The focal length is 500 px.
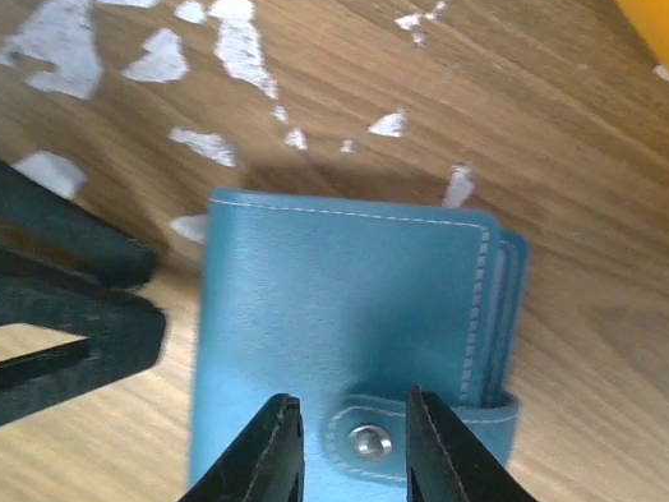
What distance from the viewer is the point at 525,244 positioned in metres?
0.125

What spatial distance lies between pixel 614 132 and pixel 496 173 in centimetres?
3.0

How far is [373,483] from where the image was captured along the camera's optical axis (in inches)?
4.72

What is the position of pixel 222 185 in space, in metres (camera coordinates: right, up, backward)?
(-0.031, 0.018, -0.139)

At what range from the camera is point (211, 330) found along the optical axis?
123 mm

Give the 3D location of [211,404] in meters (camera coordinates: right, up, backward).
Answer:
(-0.031, -0.038, -0.126)

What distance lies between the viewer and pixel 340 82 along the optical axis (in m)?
0.130

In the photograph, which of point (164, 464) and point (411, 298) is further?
point (164, 464)

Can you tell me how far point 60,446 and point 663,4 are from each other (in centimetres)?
19.8

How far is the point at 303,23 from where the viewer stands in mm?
130

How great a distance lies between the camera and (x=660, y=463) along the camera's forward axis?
5.00 inches

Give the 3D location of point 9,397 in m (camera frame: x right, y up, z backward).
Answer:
(-0.066, -0.030, -0.103)

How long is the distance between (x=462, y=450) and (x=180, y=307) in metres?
0.100

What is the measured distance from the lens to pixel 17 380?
0.342 ft

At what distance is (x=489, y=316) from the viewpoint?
11.2 centimetres

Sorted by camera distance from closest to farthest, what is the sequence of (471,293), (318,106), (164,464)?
1. (471,293)
2. (318,106)
3. (164,464)

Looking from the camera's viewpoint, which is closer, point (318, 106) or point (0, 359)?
point (318, 106)

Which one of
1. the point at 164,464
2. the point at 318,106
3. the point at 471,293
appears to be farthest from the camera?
the point at 164,464

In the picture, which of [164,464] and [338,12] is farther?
[164,464]

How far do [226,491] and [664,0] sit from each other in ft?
0.385

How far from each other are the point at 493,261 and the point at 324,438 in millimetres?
57

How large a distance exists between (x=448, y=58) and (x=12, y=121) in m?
0.126

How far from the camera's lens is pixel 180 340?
147mm
